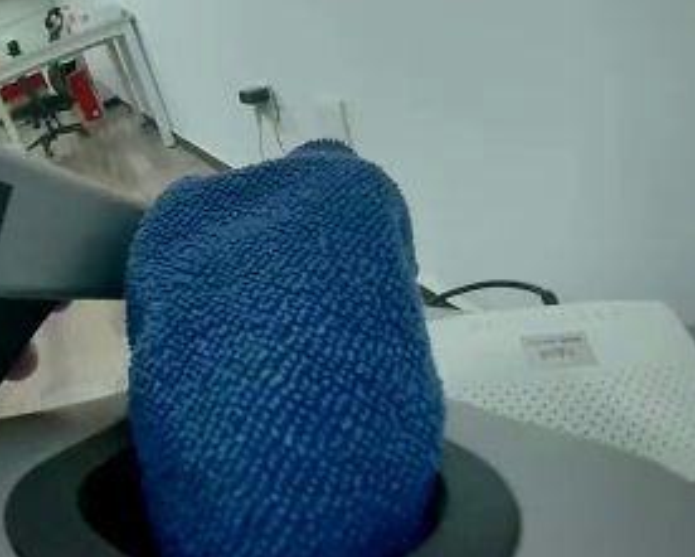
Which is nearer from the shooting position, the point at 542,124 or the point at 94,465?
the point at 94,465

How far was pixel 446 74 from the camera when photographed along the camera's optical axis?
426mm

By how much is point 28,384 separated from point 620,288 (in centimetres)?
112.2

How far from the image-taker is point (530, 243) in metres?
0.486

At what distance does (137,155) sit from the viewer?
1762mm

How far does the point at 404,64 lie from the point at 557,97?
0.696 feet

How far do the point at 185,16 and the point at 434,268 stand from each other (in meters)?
1.010

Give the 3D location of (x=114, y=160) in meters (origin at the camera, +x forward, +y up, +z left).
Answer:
(1.770, 0.615, 1.275)

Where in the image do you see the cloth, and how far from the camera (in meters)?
[285,384], 0.058 meters

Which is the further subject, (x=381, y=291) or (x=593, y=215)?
(x=593, y=215)

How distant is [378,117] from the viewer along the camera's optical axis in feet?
1.844

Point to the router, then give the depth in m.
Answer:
[595,384], 0.194 m

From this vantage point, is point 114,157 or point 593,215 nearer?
point 593,215

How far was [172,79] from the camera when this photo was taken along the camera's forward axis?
129.8 cm

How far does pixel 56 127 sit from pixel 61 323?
2519mm

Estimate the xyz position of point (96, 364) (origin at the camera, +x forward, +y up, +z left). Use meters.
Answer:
(0.767, -0.219, 0.557)

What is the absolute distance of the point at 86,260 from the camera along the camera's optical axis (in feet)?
0.262

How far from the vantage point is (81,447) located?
63mm

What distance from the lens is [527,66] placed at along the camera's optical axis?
34.8cm
